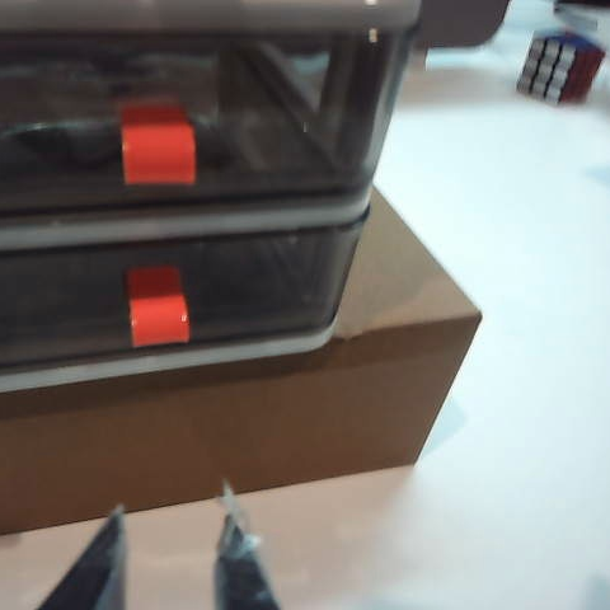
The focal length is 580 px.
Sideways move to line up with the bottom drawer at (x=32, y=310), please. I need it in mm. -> Left 49 mm
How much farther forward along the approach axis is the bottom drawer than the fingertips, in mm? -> 80 mm
